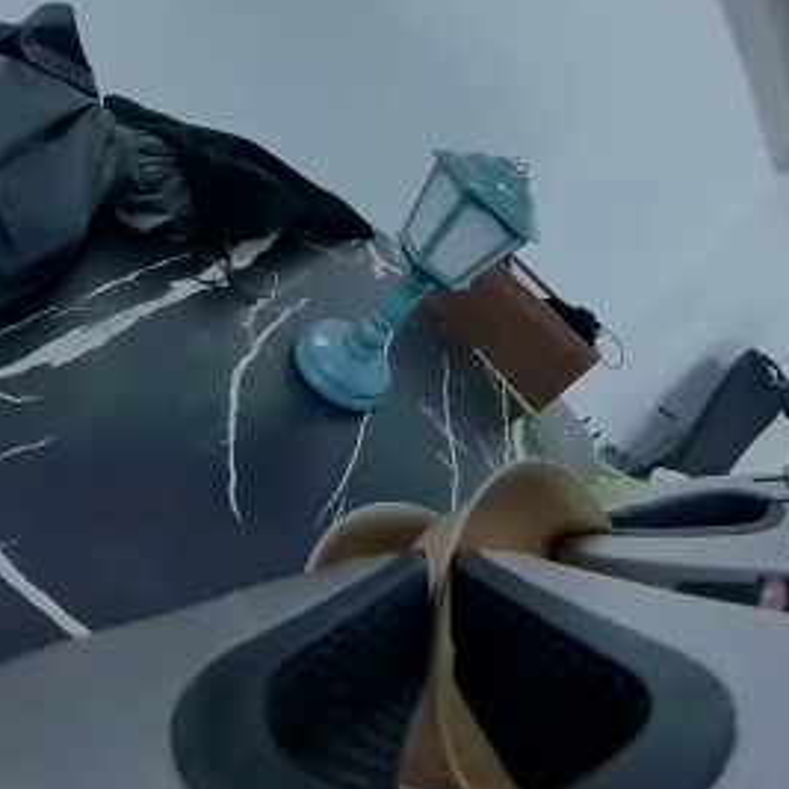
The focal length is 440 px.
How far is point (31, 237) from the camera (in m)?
0.157
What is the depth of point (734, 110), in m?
0.687
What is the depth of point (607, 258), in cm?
86.6
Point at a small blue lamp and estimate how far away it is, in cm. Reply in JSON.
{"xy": [471, 217], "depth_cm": 23.2}
